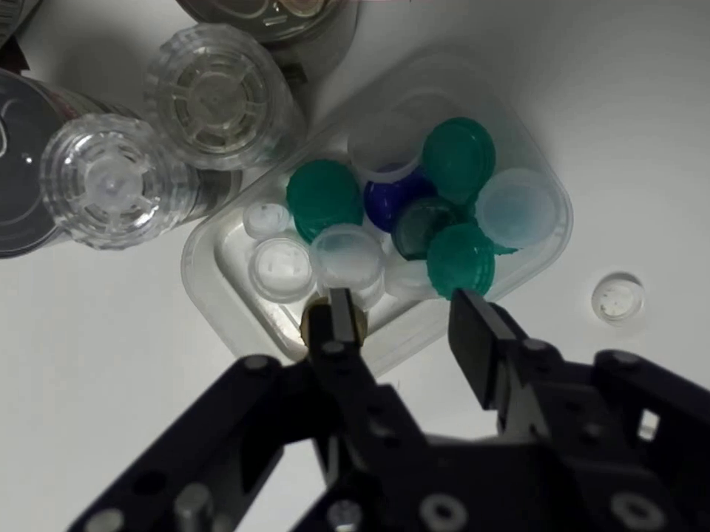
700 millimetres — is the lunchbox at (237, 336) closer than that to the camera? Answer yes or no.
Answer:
yes
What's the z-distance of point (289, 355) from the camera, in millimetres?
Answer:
approx. 313 millimetres
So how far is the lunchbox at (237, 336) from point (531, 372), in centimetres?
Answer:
approx. 22.1 centimetres
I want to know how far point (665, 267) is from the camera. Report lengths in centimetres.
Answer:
approx. 31.0 centimetres
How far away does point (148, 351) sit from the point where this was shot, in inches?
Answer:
approx. 12.3 inches
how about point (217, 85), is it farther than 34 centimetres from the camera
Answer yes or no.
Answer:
no
